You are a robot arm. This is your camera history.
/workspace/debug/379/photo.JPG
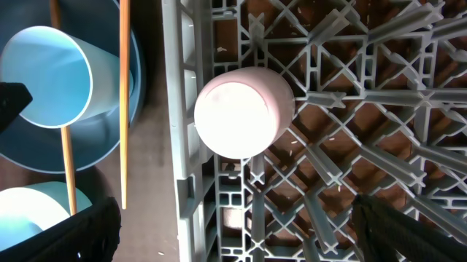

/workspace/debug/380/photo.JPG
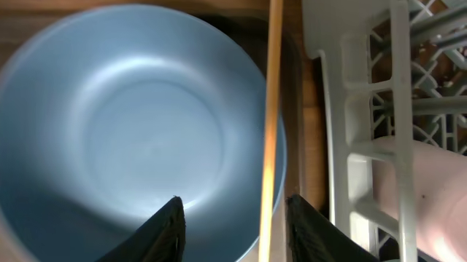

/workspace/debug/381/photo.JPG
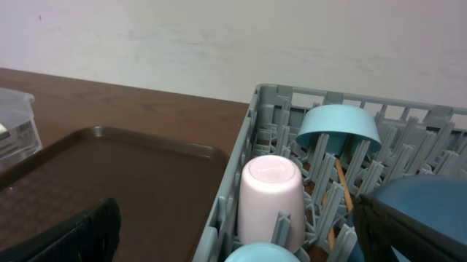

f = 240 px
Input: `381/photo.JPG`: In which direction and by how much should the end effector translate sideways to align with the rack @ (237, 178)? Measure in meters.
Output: Should be 0.006m right.
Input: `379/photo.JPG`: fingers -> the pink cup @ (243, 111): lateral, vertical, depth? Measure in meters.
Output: Go 0.007m right, 0.020m up and 0.069m forward.
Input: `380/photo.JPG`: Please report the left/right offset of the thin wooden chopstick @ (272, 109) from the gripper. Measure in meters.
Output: Maybe 0.026m right.
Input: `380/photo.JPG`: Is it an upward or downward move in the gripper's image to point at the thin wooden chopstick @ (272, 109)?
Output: Go up.
